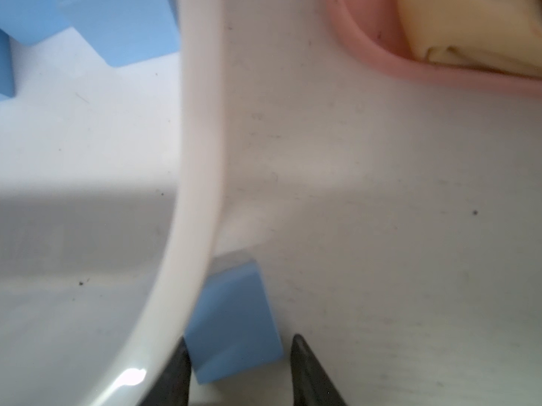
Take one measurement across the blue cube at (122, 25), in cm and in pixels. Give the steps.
Actual size ≈ 3.1 cm
Opposite edges: (72, 25), (176, 25)
Size in the image = 176 - 72 = 104 px
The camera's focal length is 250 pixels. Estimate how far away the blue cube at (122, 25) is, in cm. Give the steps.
Depth = focal length · actual size / size in the image = 250 · 3.1 / 104 = 7.5 cm
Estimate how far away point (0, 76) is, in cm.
9.1
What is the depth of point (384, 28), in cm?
9.4
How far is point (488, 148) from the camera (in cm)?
9.6
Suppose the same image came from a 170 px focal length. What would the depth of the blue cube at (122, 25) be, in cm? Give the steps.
Depth = focal length · actual size / size in the image = 170 · 3.1 / 104 = 5.1 cm
